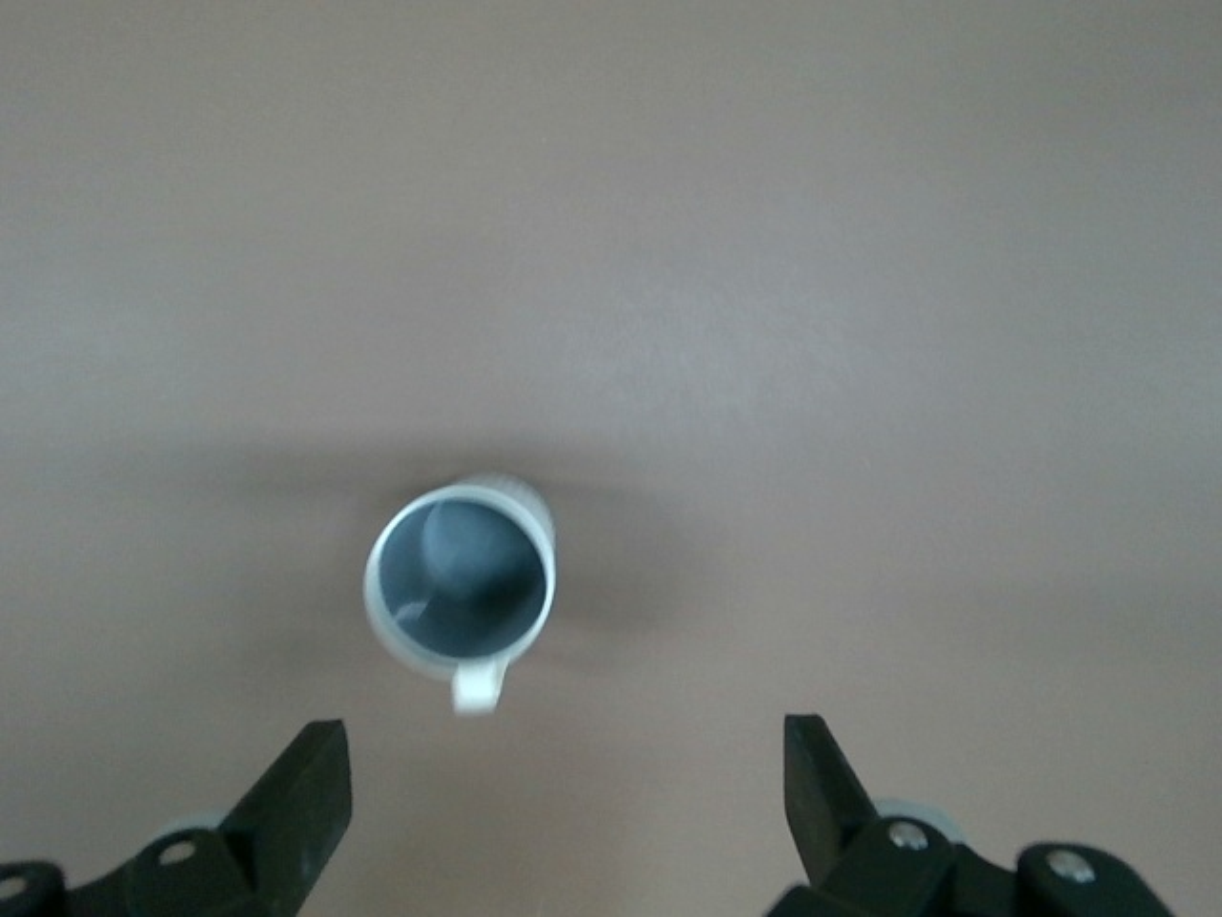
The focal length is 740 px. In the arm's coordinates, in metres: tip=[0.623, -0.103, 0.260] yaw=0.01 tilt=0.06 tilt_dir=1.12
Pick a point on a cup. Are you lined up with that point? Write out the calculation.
Cup: at (461, 572)
Where the gripper would land: (579, 540)
Offset right in the picture ≈ -0.068 m
Offset up in the picture ≈ -0.016 m
Picture right, in the arm's axes = (cos(yaw), sin(yaw)) = (cos(0.01), sin(0.01)) = (1.000, 0.010)
Picture up, in the arm's axes = (-sin(yaw), cos(yaw)) = (-0.010, 1.000)
Move = offset right × picture right + offset up × picture up = -0.068 × (1.000, 0.010) + (-0.016) × (-0.010, 1.000) = (-0.068, -0.017) m
Goal = tip + move = (0.623, -0.103) + (-0.068, -0.017) = (0.555, -0.120) m
Distance to move = √((-0.068)² + (-0.017)²) = 0.070 m
Lined up (within 0.02 m)? 0.070 ≥ 0.02, so no
